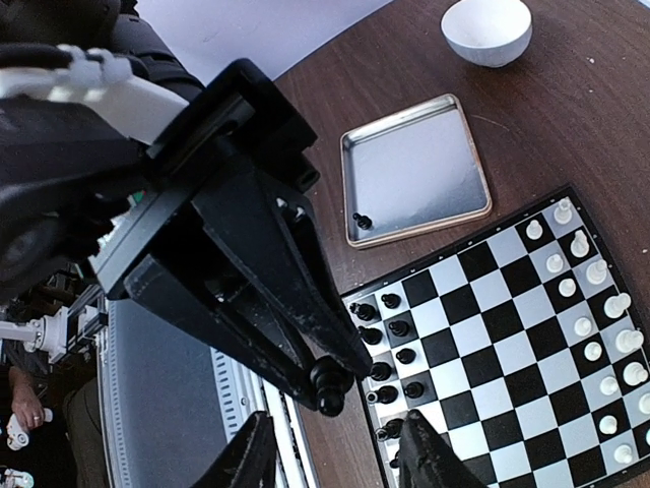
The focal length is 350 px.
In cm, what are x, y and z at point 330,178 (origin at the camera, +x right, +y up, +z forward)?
(0.0, 8.6, 46.5)

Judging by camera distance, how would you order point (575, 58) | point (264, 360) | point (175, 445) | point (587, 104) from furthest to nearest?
point (175, 445) > point (575, 58) > point (587, 104) > point (264, 360)

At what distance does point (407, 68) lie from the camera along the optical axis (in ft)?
1.509

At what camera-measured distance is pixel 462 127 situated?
381 millimetres

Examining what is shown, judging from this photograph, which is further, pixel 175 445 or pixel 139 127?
pixel 175 445

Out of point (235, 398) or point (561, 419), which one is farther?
point (235, 398)

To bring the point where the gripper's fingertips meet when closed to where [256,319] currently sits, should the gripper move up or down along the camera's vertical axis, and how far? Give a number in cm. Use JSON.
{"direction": "up", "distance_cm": 2.3}

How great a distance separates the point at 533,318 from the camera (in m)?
0.265

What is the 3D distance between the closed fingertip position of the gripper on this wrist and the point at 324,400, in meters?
0.009

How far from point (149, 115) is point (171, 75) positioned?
0.156ft

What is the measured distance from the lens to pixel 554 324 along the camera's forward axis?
25.3 centimetres

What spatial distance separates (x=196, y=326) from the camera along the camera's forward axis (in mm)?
101

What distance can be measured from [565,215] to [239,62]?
0.305m

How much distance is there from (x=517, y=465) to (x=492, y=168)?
0.301 metres

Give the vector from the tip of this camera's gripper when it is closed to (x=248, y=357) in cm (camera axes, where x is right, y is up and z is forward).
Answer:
(-2.8, 1.8, 1.2)

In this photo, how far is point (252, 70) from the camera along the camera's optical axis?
9.5cm

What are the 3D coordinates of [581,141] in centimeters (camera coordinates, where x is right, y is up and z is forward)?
(27.4, 10.9, 29.6)

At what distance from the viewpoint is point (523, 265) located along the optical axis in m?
0.285

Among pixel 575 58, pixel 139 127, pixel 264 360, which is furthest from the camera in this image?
pixel 575 58

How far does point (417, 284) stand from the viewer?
33.6cm

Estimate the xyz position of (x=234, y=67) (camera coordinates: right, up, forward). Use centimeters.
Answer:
(-2.9, 5.3, 9.3)

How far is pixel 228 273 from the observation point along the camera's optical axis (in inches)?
4.97

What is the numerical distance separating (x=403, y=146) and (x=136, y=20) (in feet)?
1.125

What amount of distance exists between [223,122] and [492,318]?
280 millimetres

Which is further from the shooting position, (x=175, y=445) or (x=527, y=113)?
(x=175, y=445)

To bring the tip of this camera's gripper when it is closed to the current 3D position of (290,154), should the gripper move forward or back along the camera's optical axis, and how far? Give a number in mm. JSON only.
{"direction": "forward", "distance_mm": 43}

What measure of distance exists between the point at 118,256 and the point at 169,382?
1.668ft
